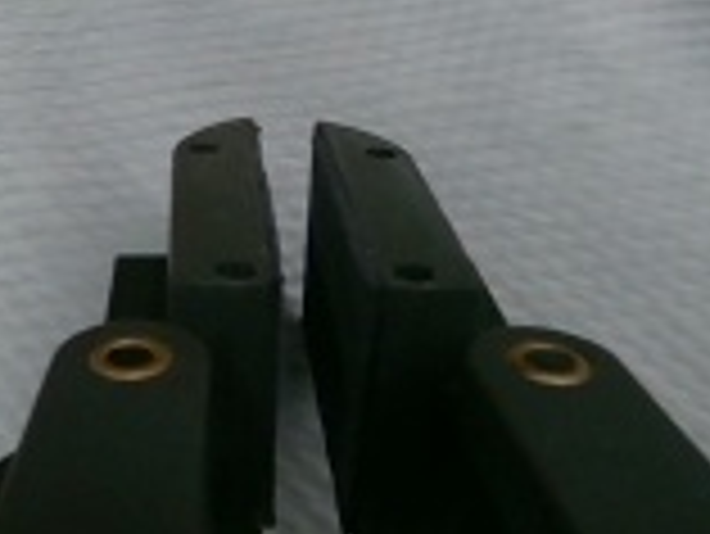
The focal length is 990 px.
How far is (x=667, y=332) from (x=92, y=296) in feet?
0.221

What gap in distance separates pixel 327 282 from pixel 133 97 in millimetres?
54

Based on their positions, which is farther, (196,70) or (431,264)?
(196,70)

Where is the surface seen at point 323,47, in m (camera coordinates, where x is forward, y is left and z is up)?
(0.137, 0.005, 0.031)

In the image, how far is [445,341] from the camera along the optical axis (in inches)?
3.00

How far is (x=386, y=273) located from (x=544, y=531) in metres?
0.023

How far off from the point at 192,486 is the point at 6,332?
1.92 inches

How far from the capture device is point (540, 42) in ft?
0.457

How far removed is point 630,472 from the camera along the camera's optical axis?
2.45 inches

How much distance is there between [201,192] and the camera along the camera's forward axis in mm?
86

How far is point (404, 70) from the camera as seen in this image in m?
0.136

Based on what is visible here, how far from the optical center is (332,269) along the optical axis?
8.8 centimetres

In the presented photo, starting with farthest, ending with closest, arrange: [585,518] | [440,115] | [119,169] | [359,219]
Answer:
1. [440,115]
2. [119,169]
3. [359,219]
4. [585,518]

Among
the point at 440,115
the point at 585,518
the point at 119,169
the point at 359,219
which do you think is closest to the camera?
the point at 585,518

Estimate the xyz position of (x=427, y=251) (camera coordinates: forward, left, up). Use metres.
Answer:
(0.079, -0.005, 0.001)

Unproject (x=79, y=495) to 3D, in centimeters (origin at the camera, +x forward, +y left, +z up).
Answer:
(5.6, 1.6, -1.3)

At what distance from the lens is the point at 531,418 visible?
66mm

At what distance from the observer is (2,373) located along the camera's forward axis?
0.097 m

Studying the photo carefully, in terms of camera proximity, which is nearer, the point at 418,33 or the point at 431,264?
the point at 431,264

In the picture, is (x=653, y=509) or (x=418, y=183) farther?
(x=418, y=183)

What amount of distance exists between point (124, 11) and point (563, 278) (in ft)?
0.228

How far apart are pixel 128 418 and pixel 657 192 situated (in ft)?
0.288

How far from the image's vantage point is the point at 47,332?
0.099m
